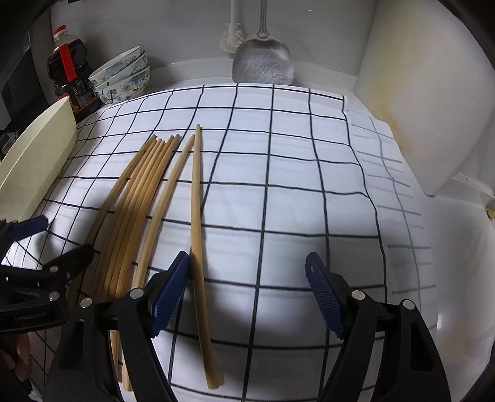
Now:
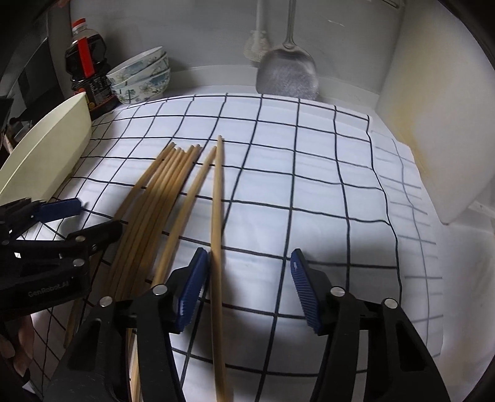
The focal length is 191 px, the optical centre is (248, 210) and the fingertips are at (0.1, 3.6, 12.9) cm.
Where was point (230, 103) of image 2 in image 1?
[207, 93]
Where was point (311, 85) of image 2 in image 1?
[286, 71]
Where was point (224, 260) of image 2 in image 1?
[204, 237]
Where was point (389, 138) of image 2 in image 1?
[366, 116]
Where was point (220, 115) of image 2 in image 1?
[198, 106]
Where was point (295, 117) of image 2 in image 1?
[270, 102]
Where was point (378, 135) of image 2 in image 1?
[354, 114]
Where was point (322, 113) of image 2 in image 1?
[297, 96]
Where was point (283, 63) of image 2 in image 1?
[257, 52]
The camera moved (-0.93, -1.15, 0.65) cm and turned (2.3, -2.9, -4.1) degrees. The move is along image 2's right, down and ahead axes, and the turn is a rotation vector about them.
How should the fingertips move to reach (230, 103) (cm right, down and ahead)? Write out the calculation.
Same point in image 1: (207, 93)
Lens distortion: too large to triangulate
Estimated depth ≈ 21.6 cm
Right of the camera ≈ -2.3 cm
Down from the camera ≈ -13.8 cm
From the fingertips = (right, down, depth) - fingertips = (-2.3, -13.8, 21.6) - (0.1, 3.6, 12.9) = (-2.4, -17.4, 8.7) cm
Would closing now pinch that exact spot? no
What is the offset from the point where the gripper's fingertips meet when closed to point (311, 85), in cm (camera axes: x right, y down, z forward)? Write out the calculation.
Same point in image 1: (286, 71)
Lens distortion: too large to triangulate
Estimated depth ≈ 22.2 cm
Right of the camera ≈ 9.2 cm
Down from the camera ≈ -18.2 cm
From the fingertips = (right, down, depth) - fingertips = (9.2, -18.2, 22.2) - (0.1, 3.6, 12.9) = (9.1, -21.8, 9.3) cm
Would closing now pinch that exact spot? no
